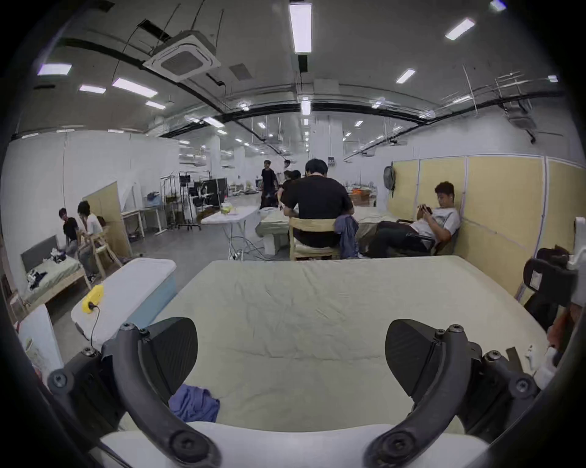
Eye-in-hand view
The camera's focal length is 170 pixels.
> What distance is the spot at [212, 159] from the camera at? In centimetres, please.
approx. 662.9 centimetres
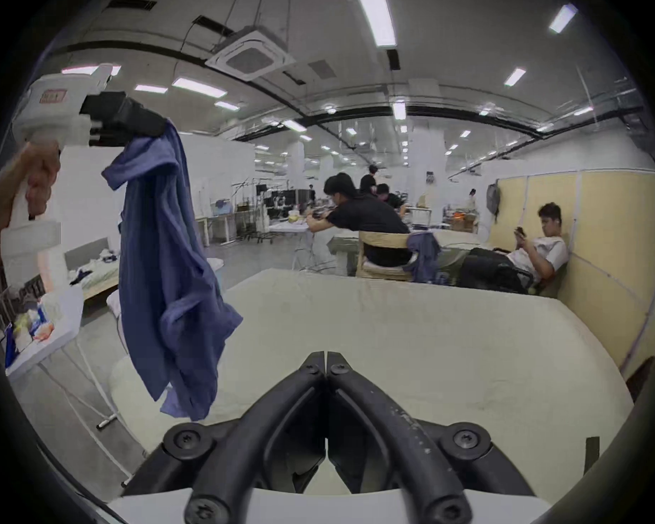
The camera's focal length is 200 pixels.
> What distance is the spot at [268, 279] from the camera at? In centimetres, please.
approx. 115.0 centimetres
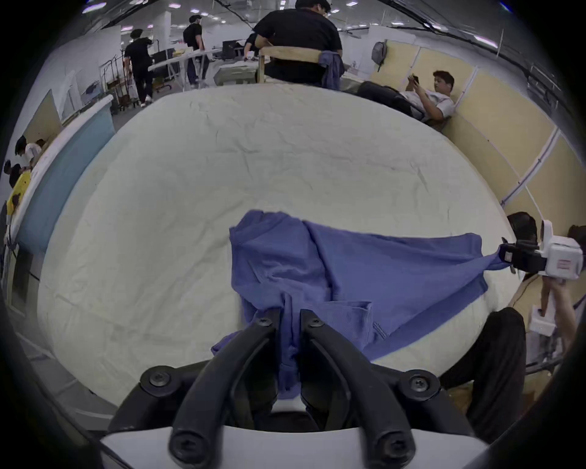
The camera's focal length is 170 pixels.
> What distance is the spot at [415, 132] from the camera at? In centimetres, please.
approx. 60.4 centimetres
